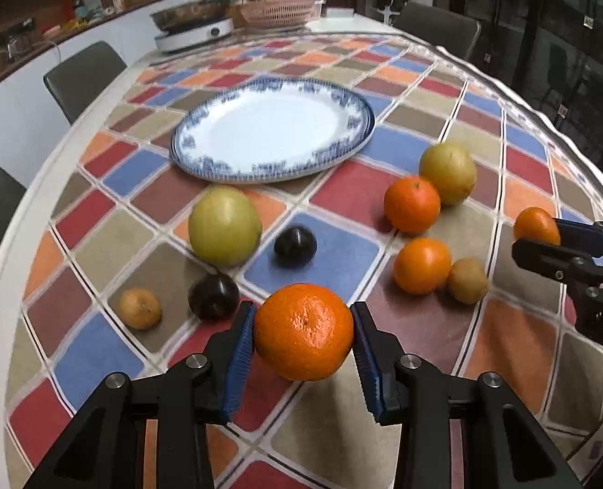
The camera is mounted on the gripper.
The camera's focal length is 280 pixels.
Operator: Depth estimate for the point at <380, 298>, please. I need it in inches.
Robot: 6.4 in.
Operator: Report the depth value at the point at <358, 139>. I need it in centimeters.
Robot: 23.9 cm.
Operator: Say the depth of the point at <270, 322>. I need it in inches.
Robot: 3.9 in.
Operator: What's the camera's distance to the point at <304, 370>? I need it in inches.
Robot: 3.6 in.
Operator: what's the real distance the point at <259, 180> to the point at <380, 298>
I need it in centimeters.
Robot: 12.6 cm.
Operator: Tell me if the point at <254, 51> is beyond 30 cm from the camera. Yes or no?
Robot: Yes.
